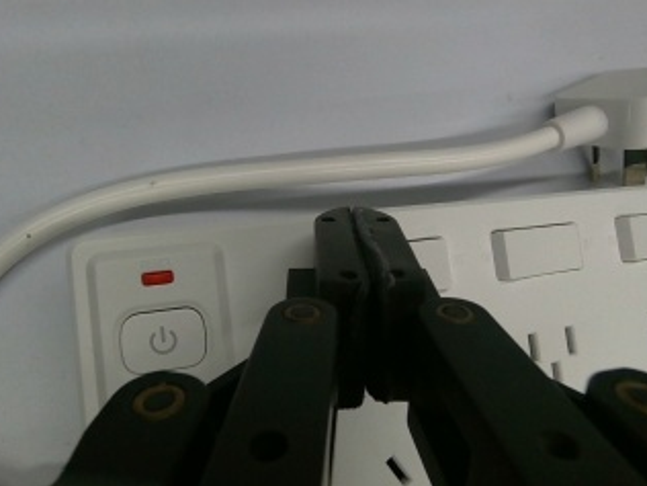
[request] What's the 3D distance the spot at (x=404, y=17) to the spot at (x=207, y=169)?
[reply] 8.7 cm.
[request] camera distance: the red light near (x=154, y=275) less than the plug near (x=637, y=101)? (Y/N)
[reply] Y.
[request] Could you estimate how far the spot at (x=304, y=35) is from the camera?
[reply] 14.1 cm.
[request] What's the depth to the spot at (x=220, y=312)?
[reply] 10.2 cm.
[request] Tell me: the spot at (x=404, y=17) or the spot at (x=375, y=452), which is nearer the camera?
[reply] The spot at (x=375, y=452).
